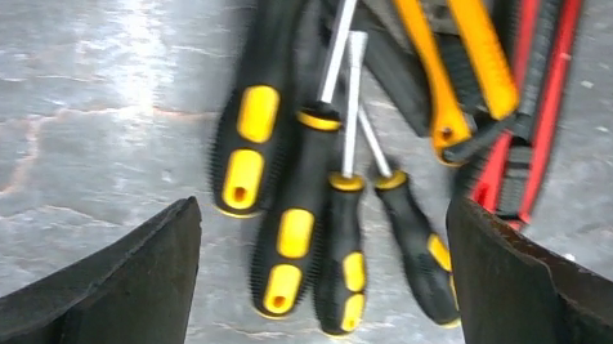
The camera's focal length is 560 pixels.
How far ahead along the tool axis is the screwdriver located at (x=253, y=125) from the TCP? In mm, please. 64mm in the pointing direction.
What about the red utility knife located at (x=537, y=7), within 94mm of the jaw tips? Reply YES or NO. NO
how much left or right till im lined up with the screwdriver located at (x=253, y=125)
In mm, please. It comes to 29mm to the left.
